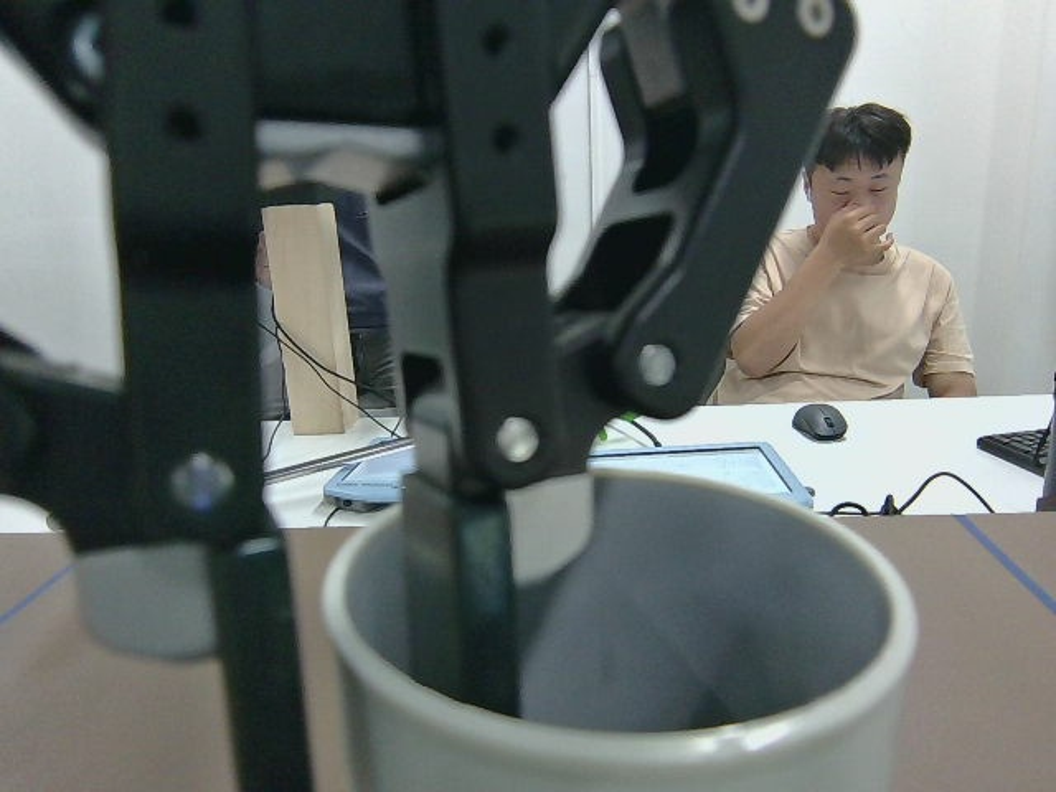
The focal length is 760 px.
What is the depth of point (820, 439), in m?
1.186
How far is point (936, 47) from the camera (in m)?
2.335
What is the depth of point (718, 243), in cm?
10.9
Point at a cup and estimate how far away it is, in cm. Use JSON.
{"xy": [720, 644], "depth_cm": 15.0}
